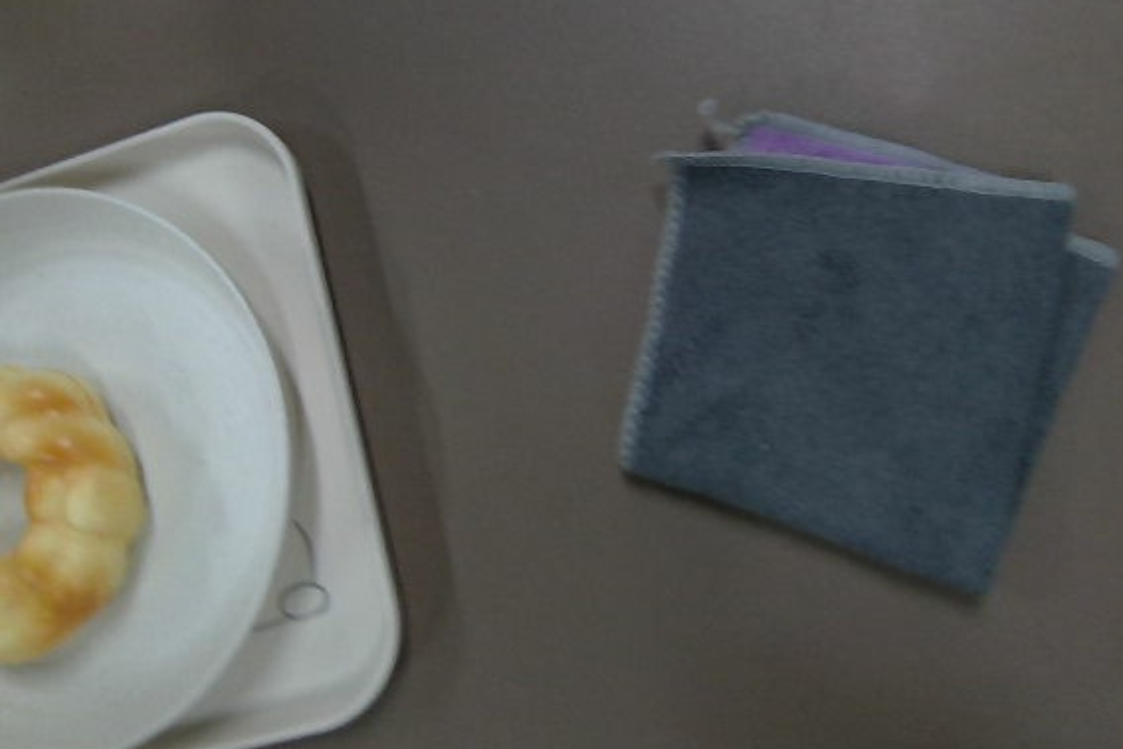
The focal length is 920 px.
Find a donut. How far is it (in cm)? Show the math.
Location: (64, 571)
Endpoints: (73, 379), (73, 635)
Apparent size = 635 − 379 = 256 px
Real size ≈ 9.0 cm
Depth = focal length × real size ÷ apparent size = 920 × 9.0 ÷ 256 = 32.3 cm
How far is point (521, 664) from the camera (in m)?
0.30
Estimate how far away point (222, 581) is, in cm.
32.5
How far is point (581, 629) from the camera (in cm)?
30.2
